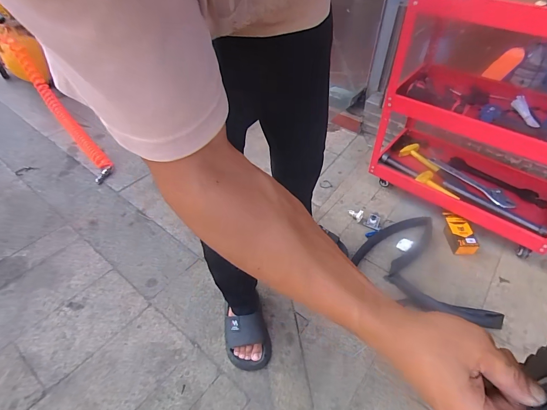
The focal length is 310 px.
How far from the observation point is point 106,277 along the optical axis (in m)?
0.982

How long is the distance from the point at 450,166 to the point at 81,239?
1355 millimetres

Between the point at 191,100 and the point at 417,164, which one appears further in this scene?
the point at 417,164

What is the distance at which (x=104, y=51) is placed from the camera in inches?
6.63

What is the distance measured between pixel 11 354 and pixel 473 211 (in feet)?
4.690

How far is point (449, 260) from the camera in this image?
1012 mm

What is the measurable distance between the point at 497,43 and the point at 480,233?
939 millimetres

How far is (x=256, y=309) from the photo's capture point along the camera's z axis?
2.758ft

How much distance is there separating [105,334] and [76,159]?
743 millimetres

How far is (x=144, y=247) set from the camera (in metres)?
1.035

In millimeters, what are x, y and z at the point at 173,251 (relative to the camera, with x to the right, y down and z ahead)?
(-320, 151, 1032)

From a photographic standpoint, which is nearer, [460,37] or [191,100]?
[191,100]

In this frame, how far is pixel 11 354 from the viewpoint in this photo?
833 millimetres

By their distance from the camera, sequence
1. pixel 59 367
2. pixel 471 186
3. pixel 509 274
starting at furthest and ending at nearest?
1. pixel 471 186
2. pixel 509 274
3. pixel 59 367

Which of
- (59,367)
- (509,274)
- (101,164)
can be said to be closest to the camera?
(59,367)

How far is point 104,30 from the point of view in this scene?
0.160 meters

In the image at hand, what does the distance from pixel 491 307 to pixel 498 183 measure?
508 mm

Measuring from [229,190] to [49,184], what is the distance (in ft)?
4.130

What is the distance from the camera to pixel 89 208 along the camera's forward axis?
1.131 meters

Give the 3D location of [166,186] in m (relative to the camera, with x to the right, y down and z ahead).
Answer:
(-0.085, -0.015, 0.256)

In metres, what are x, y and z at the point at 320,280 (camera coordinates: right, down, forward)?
(0.037, 0.059, 0.240)

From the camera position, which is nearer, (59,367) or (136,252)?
(59,367)

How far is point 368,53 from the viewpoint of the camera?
1520 mm
